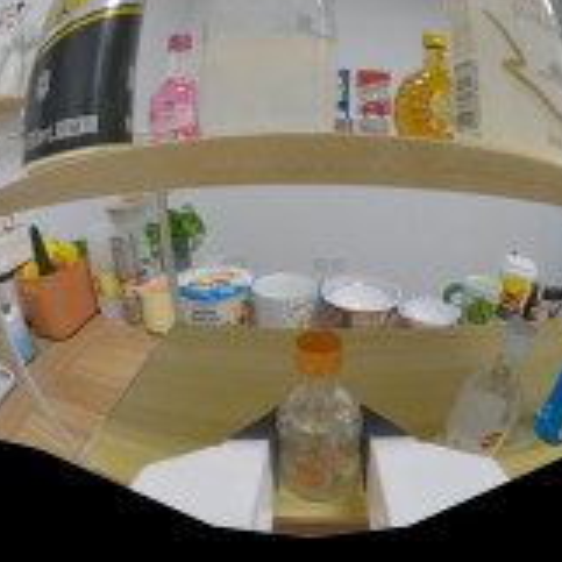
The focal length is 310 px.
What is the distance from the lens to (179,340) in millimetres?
286

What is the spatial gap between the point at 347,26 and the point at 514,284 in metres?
1.836

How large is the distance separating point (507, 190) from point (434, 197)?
1.964 meters

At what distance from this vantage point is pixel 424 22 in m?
1.261

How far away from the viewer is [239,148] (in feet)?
0.191

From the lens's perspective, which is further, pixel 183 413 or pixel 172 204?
pixel 172 204

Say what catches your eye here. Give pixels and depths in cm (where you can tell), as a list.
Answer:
- shelf (322,158): 5.8 cm
- large glass jar (270,36)
- small clear bottle (319,434)
- wooden table (218,378): 23.5 cm
- pink bottle (176,99): 17.0 cm
- amber bottle (427,95): 15.2 cm

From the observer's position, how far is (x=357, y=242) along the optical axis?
1.895 m

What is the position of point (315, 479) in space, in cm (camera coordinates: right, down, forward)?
(1.4, 9.6, 12.3)

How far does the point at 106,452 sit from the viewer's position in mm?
154

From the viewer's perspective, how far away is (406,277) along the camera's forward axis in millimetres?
1942

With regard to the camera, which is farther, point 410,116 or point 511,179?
point 410,116

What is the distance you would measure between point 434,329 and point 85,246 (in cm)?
70.9

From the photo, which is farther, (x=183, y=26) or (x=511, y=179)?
(x=183, y=26)

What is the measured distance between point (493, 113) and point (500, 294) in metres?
0.615

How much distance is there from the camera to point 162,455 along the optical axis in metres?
0.161

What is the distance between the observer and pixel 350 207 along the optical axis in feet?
5.957

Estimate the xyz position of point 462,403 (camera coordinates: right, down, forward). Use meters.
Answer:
(0.089, 0.064, 0.125)
